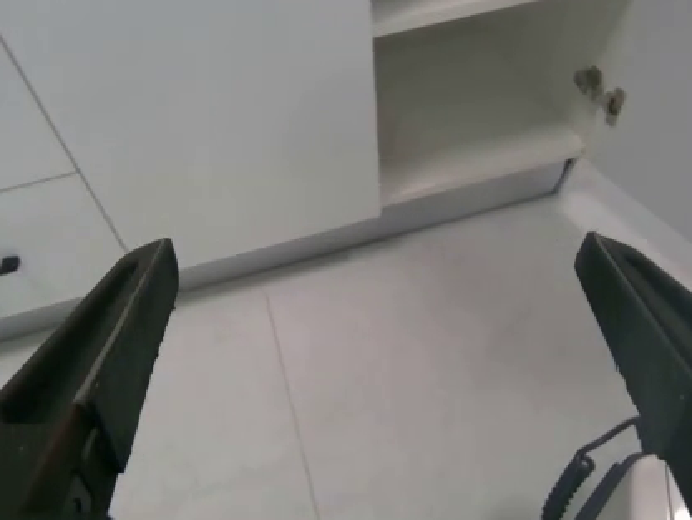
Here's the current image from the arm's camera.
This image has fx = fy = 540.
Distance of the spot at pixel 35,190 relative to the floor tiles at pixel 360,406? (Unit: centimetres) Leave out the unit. 51.6
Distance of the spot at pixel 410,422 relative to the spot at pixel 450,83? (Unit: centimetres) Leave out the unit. 65.1
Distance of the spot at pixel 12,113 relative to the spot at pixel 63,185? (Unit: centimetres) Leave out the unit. 10.7
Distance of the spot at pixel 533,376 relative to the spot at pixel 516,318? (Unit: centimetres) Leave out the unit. 10.5
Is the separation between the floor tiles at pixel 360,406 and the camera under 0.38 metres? Nope
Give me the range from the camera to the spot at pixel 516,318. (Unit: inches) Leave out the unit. 33.5
